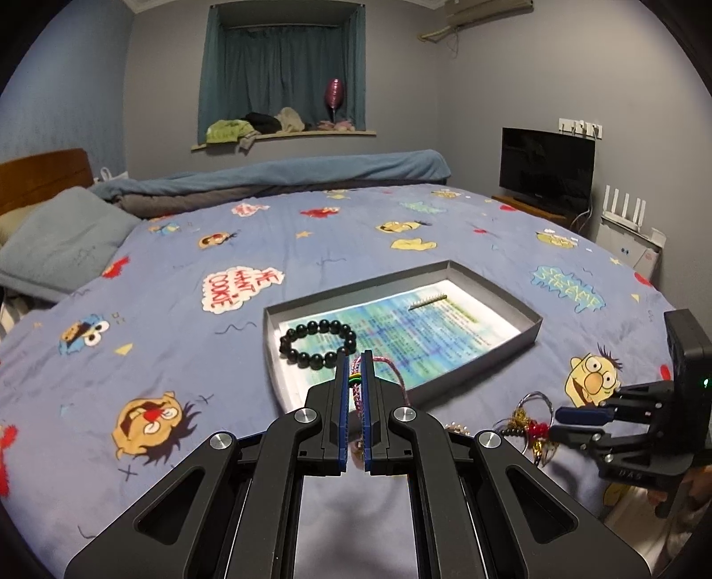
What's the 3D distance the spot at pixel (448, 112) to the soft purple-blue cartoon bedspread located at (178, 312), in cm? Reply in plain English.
The estimated distance from the soft purple-blue cartoon bedspread located at (178, 312) to the spot at pixel (448, 112) is 267.2 cm.
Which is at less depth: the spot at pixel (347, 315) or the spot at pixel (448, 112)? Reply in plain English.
Weighing the spot at pixel (347, 315) against the spot at pixel (448, 112) for camera distance, the nearer is the spot at pixel (347, 315).
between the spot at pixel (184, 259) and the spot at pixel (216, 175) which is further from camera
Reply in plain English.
Of the two, the spot at pixel (184, 259) and the spot at pixel (216, 175), the farther is the spot at pixel (216, 175).
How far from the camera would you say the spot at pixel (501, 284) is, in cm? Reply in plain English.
Measured from the camera, the spot at pixel (501, 284) is 41.6 cm away.
